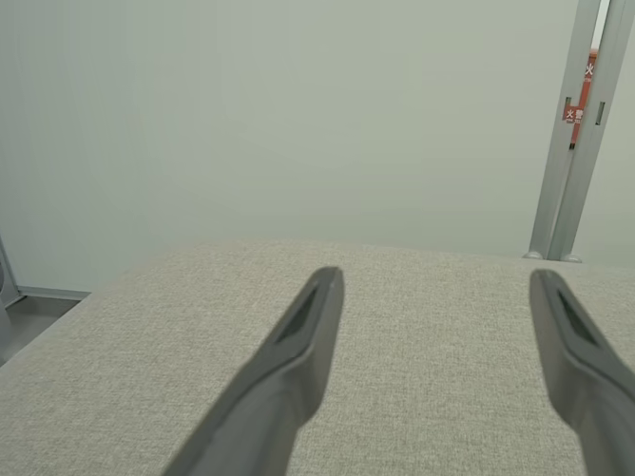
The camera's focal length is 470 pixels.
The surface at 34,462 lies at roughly 27.4 centimeters from the camera.
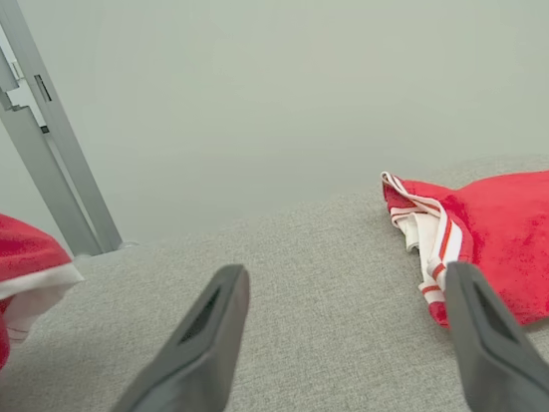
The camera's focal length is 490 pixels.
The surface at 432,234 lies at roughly 31.1 centimeters from the camera.
